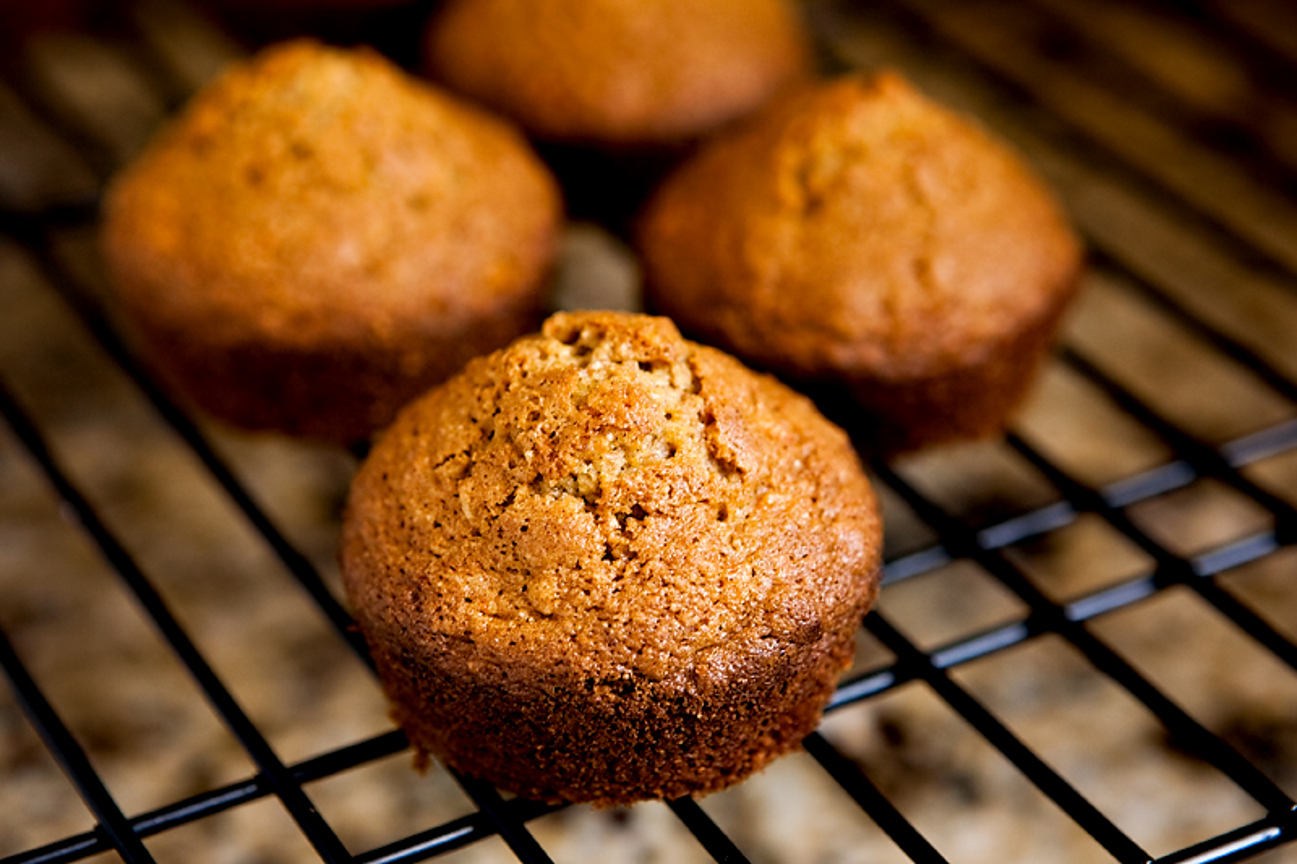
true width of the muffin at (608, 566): 70 millimeters
